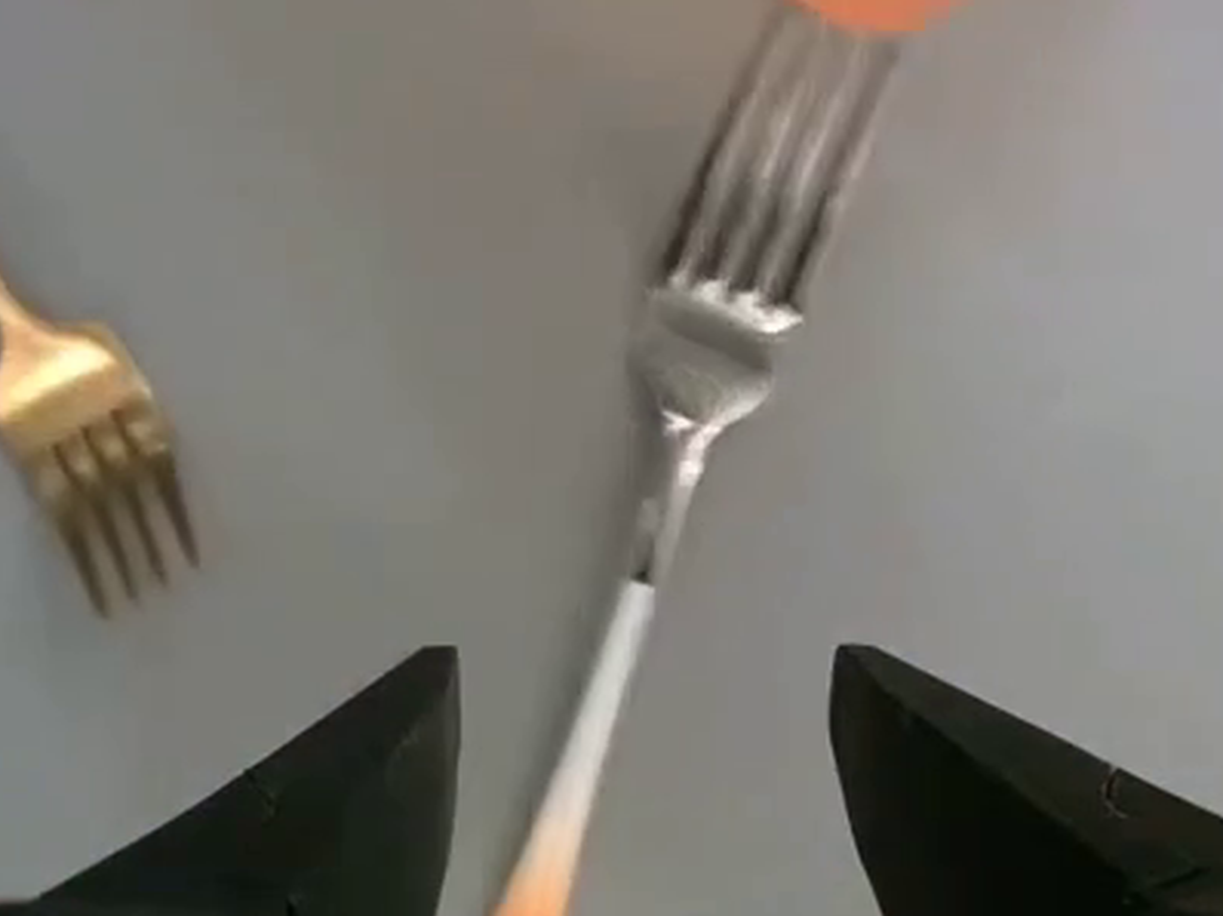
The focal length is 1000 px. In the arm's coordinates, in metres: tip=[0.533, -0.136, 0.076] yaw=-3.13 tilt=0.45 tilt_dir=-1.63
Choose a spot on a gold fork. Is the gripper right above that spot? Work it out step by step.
Gold fork: at (59, 382)
Going straight down, the gripper lands at: (623, 661)
Error right in the picture ≈ -0.095 m
Error up in the picture ≈ 0.047 m
Picture right, in the arm's axes = (cos(yaw), sin(yaw)) = (cos(-3.13), sin(-3.13)) = (-1.000, -0.012)
Picture up, in the arm's axes = (-sin(yaw), cos(yaw)) = (0.012, -1.000)
Move = error right × picture right + error up × picture up = -0.095 × (-1.000, -0.012) + 0.047 × (0.012, -1.000) = (0.096, -0.046) m
New position = tip + move = (0.533, -0.136) + (0.096, -0.046) = (0.629, -0.182) m
Length of the move = √(0.096² + (-0.046)²) = 0.106 m
Lined up (within 0.02 m)? 0.106 ≥ 0.02, so no
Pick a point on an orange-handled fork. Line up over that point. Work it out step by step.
Orange-handled fork: at (656, 508)
Going straight down, the gripper lands at: (623, 661)
Error right in the picture ≈ 0.005 m
Error up in the picture ≈ 0.027 m
Picture right, in the arm's axes = (cos(yaw), sin(yaw)) = (cos(-3.13), sin(-3.13)) = (-1.000, -0.012)
Picture up, in the arm's axes = (-sin(yaw), cos(yaw)) = (0.012, -1.000)
Move = error right × picture right + error up × picture up = 0.005 × (-1.000, -0.012) + 0.027 × (0.012, -1.000) = (-0.005, -0.027) m
New position = tip + move = (0.533, -0.136) + (-0.005, -0.027) = (0.528, -0.163) m
Length of the move = √((-0.005)² + (-0.027)²) = 0.027 m
Already lined up (within 0.02 m)? 0.027 ≥ 0.02, so no
